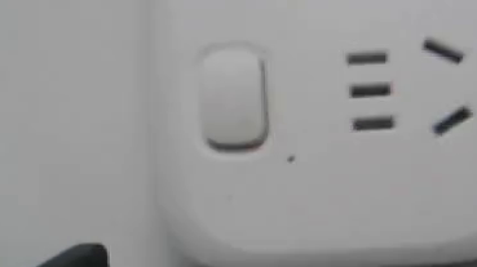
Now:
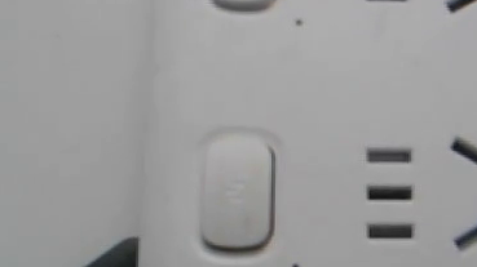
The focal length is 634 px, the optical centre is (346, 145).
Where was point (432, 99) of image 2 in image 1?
[392, 6]
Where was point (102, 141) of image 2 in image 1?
[119, 68]
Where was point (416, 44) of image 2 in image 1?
out of view
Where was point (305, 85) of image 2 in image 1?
out of view
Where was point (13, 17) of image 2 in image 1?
out of view
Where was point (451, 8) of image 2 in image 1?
out of view
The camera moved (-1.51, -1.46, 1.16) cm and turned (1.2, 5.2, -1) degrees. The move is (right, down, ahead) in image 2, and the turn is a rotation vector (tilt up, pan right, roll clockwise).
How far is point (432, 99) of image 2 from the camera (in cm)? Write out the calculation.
Same point in image 1: (392, 6)
Lens distortion: small
With the camera's turn undone = (392, 6) rotated by (-1.2, -5.2, 1) degrees = (337, 21)
Disparity in x = 337 - 432 = -95 px
Pixels from centre = 337 - 346 = -9 px
Depth = (focal length * move right - pixels from centre * move ahead) / disparity = (634 * (-1.51) - (-9) * 1.16) / (-95) = (-957.34 - (-10.44)) / (-95) = -946.9 / (-95) = 10.0 cm
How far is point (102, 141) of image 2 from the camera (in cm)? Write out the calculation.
Same point in image 1: (119, 68)
Lens distortion: small
With the camera's turn undone = (119, 68) rotated by (-1.2, -5.2, 1) degrees = (54, 74)
Disparity in y = 74 - 141 = -67 px
Pixels from centre = 74 - 145 = -71 px
Depth = (focal length * move down - pixels from centre * move ahead) / disparity = (634 * (-1.46) - (-71) * 1.16) / (-67) = (-925.64 - (-82.36)) / (-67) = -843.28 / (-67) = 12.6 cm
